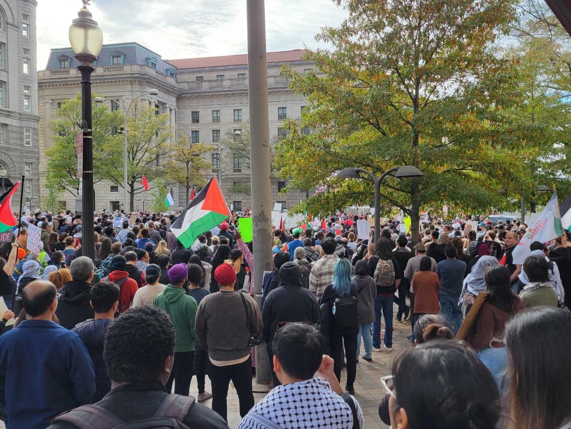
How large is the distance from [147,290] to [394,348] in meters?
4.90

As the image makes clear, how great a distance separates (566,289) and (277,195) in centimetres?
6199

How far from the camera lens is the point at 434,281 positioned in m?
8.17

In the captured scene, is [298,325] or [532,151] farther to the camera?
[532,151]

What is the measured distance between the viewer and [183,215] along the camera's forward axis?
9.51 m

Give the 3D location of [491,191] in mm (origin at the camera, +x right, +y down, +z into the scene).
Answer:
(4915, -556, 12242)

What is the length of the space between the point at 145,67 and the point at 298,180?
197 ft

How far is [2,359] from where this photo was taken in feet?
11.5

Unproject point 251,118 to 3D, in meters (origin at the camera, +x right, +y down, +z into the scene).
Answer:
(-0.46, -1.27, 6.84)

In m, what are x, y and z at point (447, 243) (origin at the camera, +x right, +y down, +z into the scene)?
(2.90, 0.52, 9.19)

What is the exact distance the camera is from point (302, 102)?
70431 millimetres

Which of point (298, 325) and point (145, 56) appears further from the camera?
point (145, 56)

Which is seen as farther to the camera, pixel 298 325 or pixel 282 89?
pixel 282 89

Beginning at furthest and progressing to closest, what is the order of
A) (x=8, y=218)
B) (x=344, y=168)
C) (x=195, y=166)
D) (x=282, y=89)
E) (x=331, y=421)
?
(x=282, y=89) > (x=195, y=166) > (x=344, y=168) > (x=8, y=218) > (x=331, y=421)

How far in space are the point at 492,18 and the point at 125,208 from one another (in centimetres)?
2854

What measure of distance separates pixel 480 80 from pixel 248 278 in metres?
6.71

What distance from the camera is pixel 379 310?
8.91m

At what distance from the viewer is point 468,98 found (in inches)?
439

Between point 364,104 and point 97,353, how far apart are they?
867 cm

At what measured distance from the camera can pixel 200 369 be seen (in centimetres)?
605

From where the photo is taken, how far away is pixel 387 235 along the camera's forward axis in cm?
1224

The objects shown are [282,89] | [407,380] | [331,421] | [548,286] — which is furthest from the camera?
[282,89]

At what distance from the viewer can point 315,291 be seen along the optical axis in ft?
24.8
